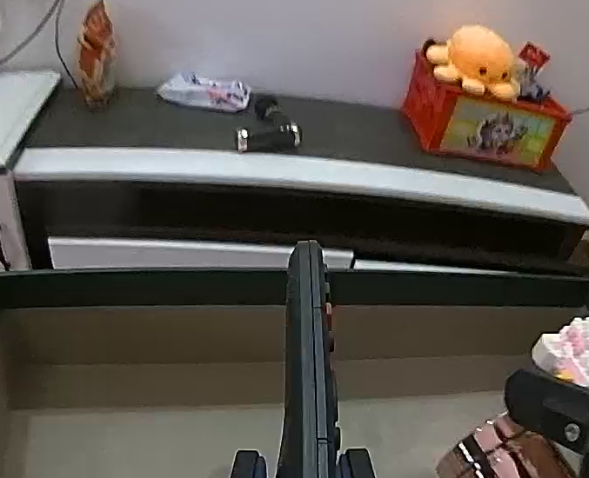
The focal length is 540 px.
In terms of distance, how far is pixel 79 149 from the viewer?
94.0 centimetres

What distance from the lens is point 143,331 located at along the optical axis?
208 millimetres

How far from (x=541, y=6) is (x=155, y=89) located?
93.7 centimetres

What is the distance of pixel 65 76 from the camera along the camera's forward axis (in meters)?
1.131

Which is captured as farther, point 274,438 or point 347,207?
point 347,207

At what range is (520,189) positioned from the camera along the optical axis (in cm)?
109.2

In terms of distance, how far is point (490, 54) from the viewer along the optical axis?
100.4 centimetres

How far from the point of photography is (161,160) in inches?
36.99

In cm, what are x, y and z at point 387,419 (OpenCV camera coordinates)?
(4.1, 7.9, 22.5)

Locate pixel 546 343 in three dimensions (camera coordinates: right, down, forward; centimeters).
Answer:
(8.5, 3.3, 16.3)

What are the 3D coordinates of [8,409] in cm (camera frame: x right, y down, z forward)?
(-11.8, 6.6, 18.9)

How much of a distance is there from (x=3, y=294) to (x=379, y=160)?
0.939m

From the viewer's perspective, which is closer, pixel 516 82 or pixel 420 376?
pixel 420 376

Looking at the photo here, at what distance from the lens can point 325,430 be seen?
0.105 m

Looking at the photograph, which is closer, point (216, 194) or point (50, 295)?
point (50, 295)

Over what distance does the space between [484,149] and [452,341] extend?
3.239ft

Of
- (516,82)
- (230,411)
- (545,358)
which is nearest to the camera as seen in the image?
(545,358)

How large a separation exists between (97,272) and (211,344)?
0.187ft

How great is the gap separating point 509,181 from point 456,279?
3.213 feet

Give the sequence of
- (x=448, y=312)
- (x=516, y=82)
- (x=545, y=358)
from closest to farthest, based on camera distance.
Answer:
(x=545, y=358), (x=448, y=312), (x=516, y=82)

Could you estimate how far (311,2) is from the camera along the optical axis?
3.633ft

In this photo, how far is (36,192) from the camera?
0.901m

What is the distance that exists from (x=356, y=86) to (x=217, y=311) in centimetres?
113.0
